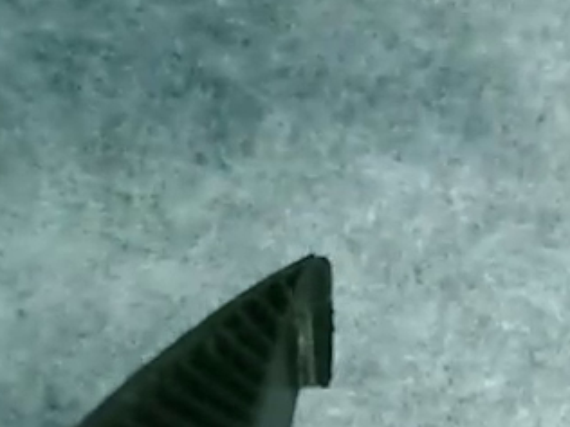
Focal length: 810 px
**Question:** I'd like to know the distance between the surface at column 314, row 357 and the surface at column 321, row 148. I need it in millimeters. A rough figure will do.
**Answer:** 45 millimetres

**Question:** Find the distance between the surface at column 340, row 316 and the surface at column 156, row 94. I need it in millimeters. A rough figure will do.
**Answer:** 54 millimetres

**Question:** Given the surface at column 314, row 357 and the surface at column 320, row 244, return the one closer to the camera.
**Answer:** the surface at column 314, row 357

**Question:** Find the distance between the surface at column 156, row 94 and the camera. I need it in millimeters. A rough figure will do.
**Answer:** 147 millimetres

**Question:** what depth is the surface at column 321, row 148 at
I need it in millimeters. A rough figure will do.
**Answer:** 148 millimetres

